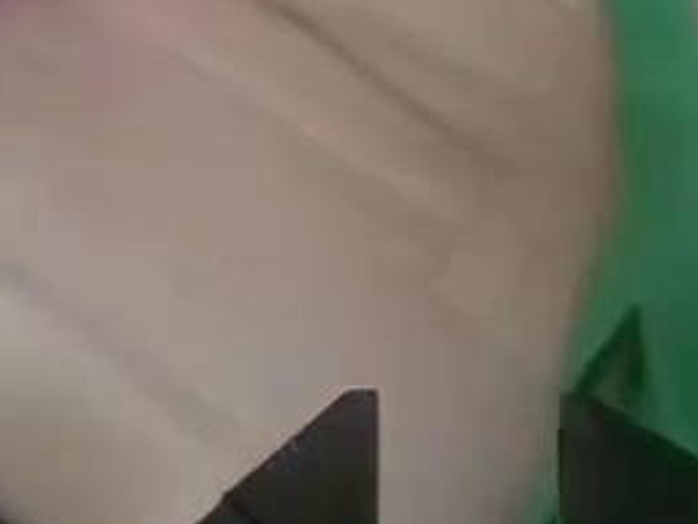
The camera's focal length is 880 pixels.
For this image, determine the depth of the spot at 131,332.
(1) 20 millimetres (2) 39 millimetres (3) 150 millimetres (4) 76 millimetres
3
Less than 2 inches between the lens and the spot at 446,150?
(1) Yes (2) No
2
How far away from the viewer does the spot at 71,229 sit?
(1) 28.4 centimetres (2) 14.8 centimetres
2
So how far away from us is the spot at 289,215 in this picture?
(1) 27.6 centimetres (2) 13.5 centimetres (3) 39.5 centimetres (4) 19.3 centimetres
2
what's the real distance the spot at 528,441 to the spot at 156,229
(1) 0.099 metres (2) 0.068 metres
2
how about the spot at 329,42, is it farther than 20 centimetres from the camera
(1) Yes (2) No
2
